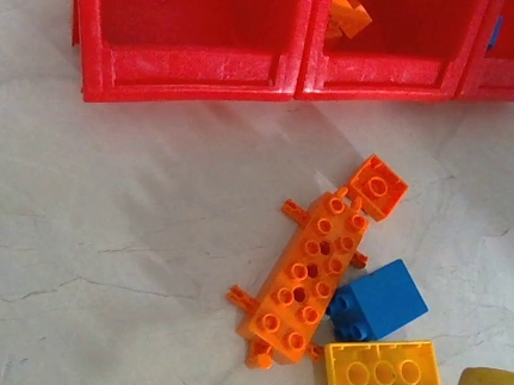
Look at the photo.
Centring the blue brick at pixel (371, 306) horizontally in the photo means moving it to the left.
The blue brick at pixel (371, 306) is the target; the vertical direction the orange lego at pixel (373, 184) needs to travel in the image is down.
